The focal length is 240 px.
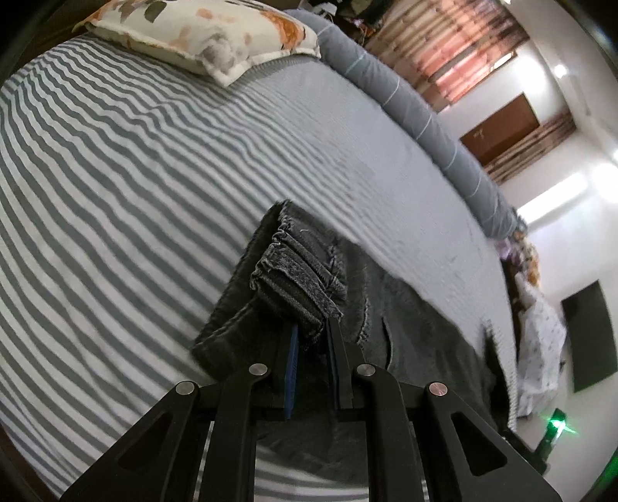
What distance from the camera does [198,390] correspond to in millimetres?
63

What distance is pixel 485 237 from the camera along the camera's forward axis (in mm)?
1003

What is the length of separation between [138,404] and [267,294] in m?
0.117

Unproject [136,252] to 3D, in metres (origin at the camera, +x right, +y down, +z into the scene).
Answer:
(-0.127, -0.006, 0.140)

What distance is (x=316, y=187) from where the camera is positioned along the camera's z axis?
0.925 ft

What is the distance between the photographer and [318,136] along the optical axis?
0.341 m

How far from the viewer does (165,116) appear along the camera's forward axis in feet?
0.620

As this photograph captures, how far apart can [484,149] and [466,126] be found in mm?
487

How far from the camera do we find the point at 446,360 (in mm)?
248

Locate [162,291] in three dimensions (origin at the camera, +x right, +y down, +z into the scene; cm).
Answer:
(-10.4, 2.2, 14.4)

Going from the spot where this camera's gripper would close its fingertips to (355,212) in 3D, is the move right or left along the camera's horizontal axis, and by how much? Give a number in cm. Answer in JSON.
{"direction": "right", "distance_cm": 6.2}

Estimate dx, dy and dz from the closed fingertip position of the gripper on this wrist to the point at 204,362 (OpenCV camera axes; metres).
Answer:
(-0.070, 0.034, 0.008)

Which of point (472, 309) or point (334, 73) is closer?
point (472, 309)

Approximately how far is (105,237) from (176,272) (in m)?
0.065

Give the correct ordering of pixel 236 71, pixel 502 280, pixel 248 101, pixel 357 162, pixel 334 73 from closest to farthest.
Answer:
pixel 236 71 < pixel 248 101 < pixel 357 162 < pixel 334 73 < pixel 502 280

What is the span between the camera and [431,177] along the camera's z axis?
2.274 feet

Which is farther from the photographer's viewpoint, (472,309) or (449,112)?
(449,112)

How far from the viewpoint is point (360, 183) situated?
351 mm

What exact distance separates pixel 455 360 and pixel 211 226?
0.322m

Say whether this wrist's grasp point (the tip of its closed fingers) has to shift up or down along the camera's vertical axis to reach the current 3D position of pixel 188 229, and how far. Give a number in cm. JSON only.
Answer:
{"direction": "up", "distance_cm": 5.9}

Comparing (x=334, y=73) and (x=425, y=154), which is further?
(x=425, y=154)

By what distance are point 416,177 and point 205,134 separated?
53.8 centimetres

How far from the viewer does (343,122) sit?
43.1cm

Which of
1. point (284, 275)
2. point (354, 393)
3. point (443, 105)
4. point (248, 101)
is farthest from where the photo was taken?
point (443, 105)

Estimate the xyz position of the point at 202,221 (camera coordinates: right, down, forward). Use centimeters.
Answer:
(-8.9, -3.3, 18.1)

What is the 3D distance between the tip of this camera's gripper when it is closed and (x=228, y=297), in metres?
0.070

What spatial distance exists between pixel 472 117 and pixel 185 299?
3827 mm
